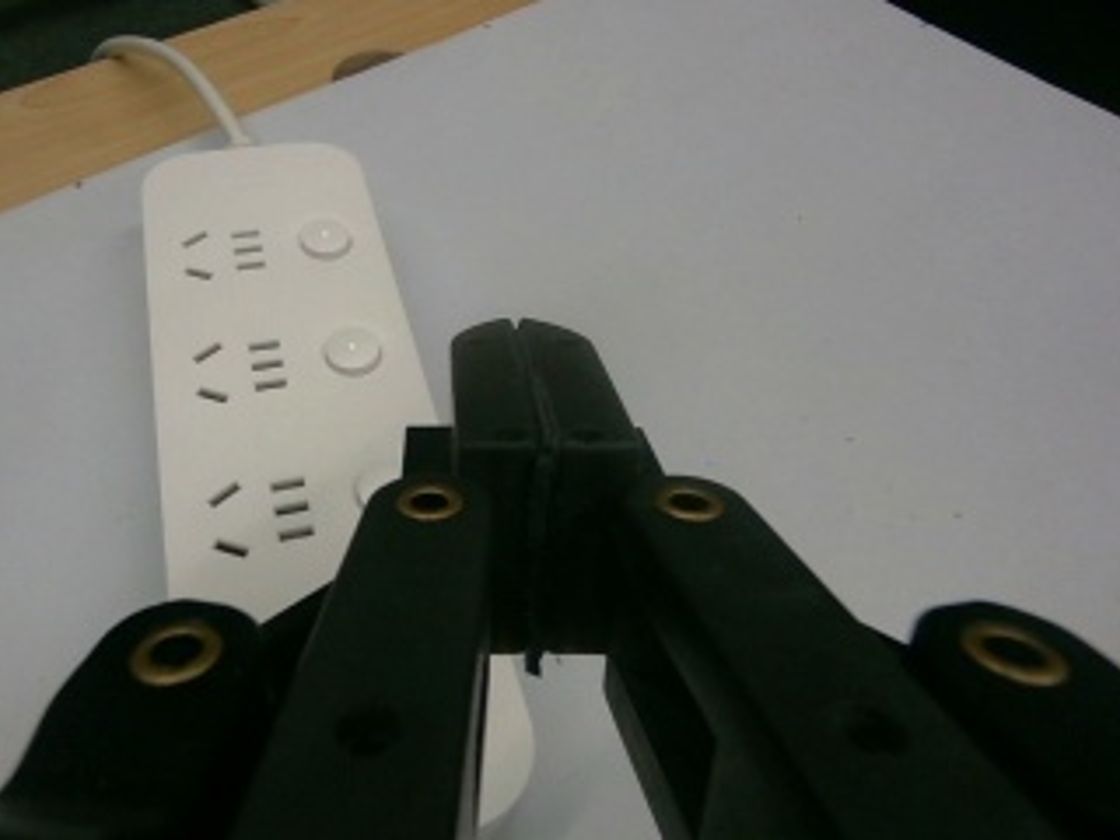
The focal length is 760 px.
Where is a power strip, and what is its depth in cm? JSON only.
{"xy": [292, 386], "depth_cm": 19.0}
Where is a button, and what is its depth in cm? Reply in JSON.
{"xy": [351, 348], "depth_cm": 19.8}
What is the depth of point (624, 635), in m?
0.081
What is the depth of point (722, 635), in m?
0.061
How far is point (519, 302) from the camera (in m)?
0.259
